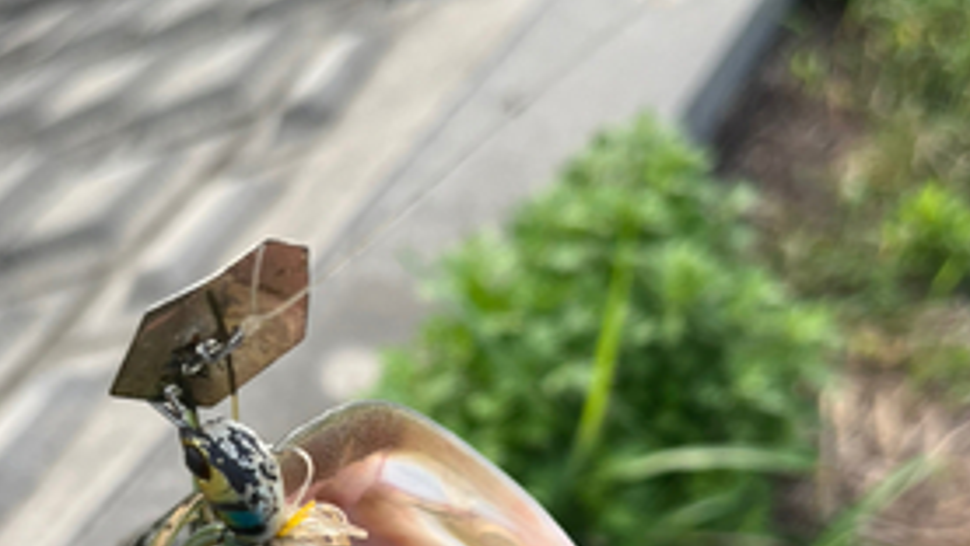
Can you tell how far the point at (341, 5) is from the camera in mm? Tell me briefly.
Approximately 298 millimeters.

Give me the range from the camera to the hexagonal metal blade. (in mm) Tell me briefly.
It's about 211 millimeters away.

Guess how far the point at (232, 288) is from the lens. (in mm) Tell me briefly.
The camera is 206 millimeters from the point at (232, 288).

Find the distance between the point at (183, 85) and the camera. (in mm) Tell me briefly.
Somewhere near 270 millimeters.

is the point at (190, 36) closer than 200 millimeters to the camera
no

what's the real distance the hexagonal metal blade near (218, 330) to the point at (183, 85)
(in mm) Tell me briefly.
Around 75 millimeters.

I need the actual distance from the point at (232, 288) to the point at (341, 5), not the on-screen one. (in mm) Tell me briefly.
Roughly 109 millimeters.

